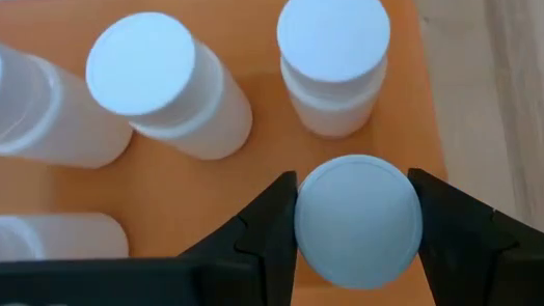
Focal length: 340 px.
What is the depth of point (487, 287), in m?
0.062
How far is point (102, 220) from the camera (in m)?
0.149
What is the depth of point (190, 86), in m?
0.103
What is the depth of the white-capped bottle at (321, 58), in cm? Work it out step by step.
Actual size ≈ 3.1 cm
Edge pixels: (280, 58), (385, 58)
Apparent size = 385 − 280 = 105 px
Distance = focal length × actual size / apparent size = 340 × 3.1 / 105 = 10.0 cm
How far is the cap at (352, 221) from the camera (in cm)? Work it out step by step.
Actual size ≈ 3.2 cm
Edge pixels: (295, 221), (420, 221)
Apparent size = 420 − 295 = 125 px
Distance = focal length × actual size / apparent size = 340 × 3.2 / 125 = 8.7 cm
